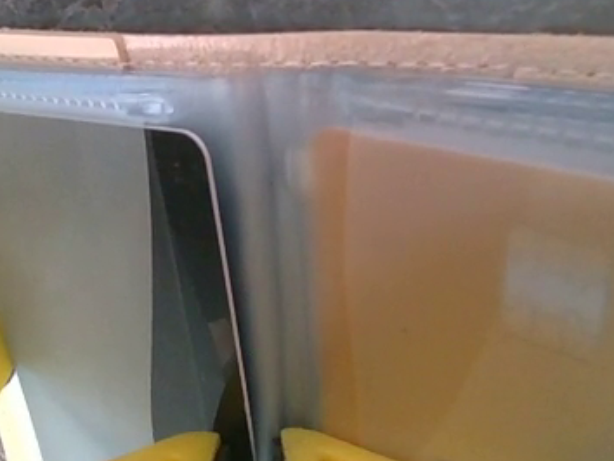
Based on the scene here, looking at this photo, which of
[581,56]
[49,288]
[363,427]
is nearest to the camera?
[581,56]

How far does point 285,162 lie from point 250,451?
40 millimetres

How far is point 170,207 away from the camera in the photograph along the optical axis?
83 mm

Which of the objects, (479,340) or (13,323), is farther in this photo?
(13,323)

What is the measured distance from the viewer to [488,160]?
62 millimetres

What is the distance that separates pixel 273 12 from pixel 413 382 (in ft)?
0.141

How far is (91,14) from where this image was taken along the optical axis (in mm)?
87

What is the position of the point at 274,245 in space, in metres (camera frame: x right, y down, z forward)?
(-0.004, 0.002, 0.078)

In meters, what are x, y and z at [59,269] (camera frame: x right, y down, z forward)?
(-0.037, 0.006, 0.100)

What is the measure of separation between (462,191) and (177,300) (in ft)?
0.137

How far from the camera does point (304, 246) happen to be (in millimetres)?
76

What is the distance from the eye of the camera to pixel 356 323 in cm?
7.6

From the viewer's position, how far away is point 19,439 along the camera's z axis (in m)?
0.130

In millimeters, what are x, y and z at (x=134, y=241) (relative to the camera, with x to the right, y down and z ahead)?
(-23, 1, 89)

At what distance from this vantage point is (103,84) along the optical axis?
81 millimetres

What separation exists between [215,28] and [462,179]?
3.5cm

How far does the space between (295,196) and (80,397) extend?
60 mm

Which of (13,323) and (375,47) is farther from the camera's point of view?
(13,323)

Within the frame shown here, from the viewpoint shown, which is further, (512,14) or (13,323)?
(13,323)

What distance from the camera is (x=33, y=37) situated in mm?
92

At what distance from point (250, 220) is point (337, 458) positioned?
0.030m

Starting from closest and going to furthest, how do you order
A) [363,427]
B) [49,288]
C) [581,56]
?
1. [581,56]
2. [363,427]
3. [49,288]

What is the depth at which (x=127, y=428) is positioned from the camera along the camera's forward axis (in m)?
0.106
